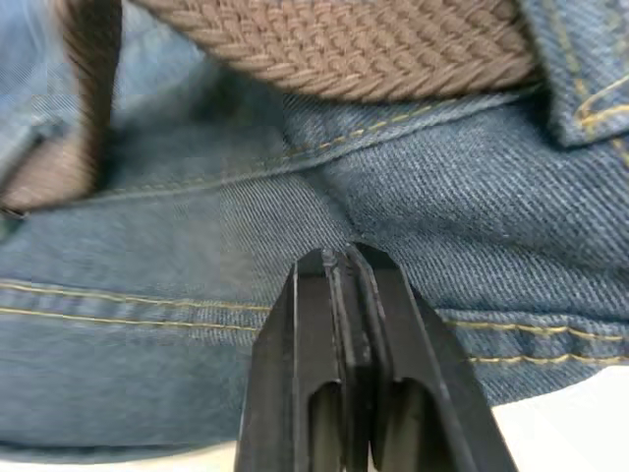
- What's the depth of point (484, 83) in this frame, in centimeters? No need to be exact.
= 7
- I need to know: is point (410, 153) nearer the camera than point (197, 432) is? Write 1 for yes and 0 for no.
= 1
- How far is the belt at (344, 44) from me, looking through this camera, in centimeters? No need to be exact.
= 8
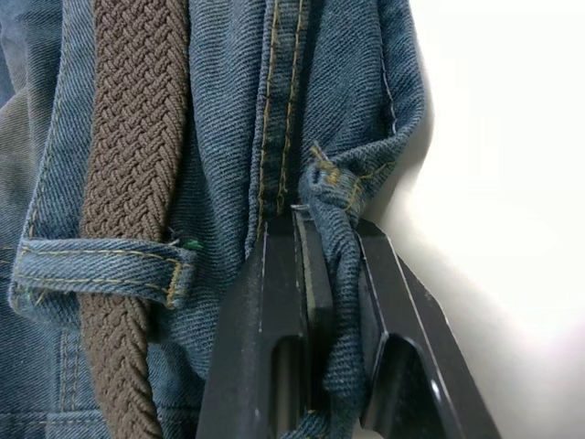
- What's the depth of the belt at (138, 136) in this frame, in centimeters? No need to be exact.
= 9
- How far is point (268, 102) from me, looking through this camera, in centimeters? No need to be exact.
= 9
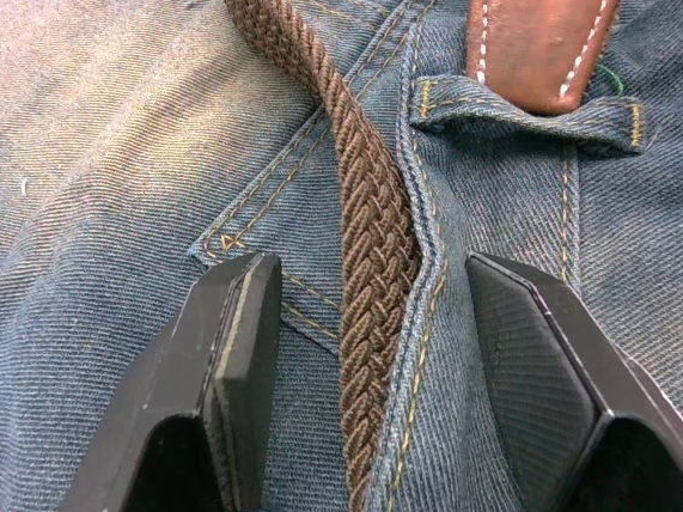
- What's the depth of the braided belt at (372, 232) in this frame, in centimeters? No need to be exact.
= 9
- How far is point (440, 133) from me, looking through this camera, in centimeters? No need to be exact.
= 11
